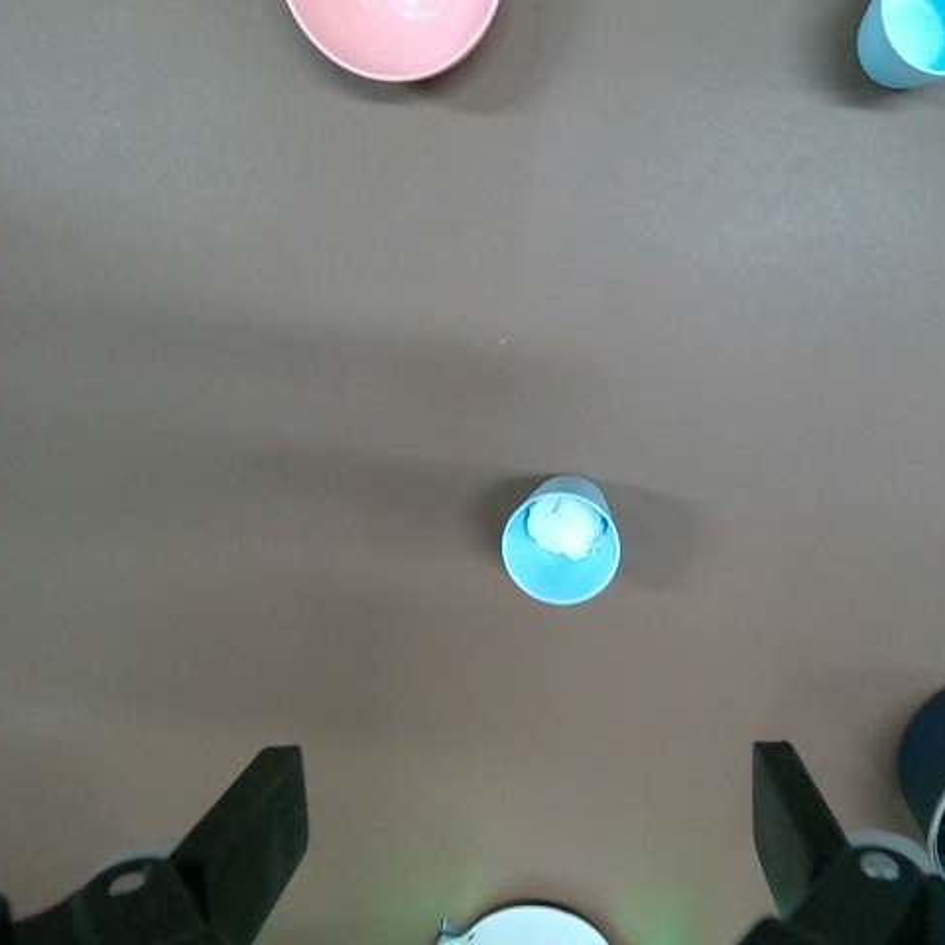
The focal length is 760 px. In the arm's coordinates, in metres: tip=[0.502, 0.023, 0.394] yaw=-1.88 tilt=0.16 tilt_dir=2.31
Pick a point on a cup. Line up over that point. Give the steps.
Cup: at (562, 542)
Spot straight below the gripper: (605, 418)
Offset right in the picture ≈ -0.030 m
Offset up in the picture ≈ -0.087 m
Picture right, in the arm's axes = (cos(yaw), sin(yaw)) = (cos(-1.88), sin(-1.88)) = (-0.304, -0.953)
Picture up, in the arm's axes = (-sin(yaw), cos(yaw)) = (0.953, -0.304)
Move = offset right × picture right + offset up × picture up = -0.030 × (-0.304, -0.953) + (-0.087) × (0.953, -0.304) = (-0.074, 0.055) m
Goal = tip + move = (0.502, 0.023) + (-0.074, 0.055) = (0.428, 0.078) m
Length of the move = √((-0.074)² + 0.055²) = 0.092 m
Already lined up (within 0.02 m)? 0.092 ≥ 0.02, so no
